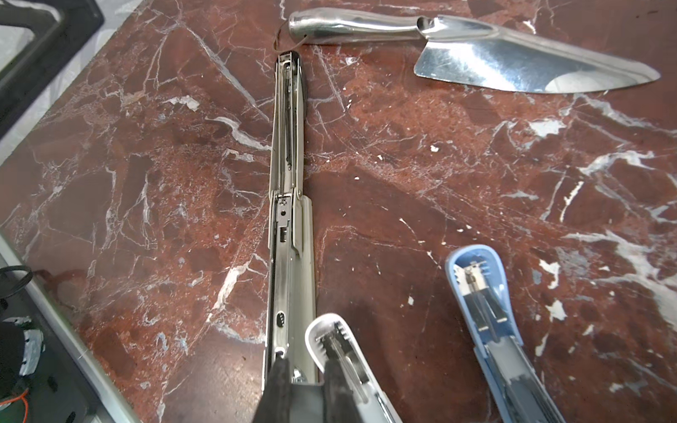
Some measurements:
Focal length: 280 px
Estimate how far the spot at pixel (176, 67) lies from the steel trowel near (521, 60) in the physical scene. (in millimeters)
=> 362 millimeters
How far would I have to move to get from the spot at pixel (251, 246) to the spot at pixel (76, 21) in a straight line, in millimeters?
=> 170 millimeters
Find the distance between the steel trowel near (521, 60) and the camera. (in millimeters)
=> 242 millimeters
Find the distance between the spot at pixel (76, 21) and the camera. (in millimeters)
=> 101 millimeters
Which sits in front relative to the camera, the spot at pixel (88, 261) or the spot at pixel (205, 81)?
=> The spot at pixel (88, 261)
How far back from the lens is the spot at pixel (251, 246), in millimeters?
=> 235 millimeters
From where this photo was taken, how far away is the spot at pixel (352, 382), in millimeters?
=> 174 millimeters
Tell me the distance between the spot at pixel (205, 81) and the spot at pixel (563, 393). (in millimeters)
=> 395 millimeters
